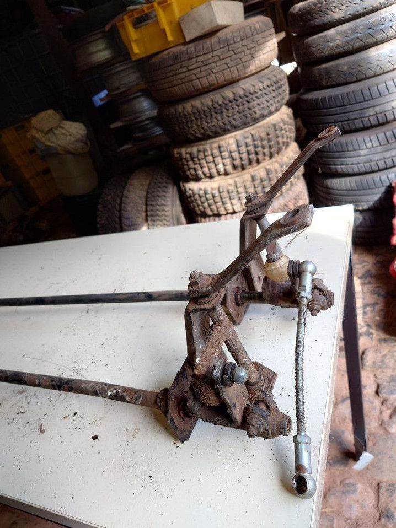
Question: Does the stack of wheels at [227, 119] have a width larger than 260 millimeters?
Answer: Yes.

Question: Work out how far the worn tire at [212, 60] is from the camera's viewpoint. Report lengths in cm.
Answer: About 203.8 centimeters.

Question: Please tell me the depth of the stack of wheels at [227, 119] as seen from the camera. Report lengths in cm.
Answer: About 214.8 centimeters.

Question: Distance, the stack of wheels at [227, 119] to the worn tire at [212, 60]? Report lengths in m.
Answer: About 0.246 meters.

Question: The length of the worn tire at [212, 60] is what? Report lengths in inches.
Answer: About 22.5 inches.

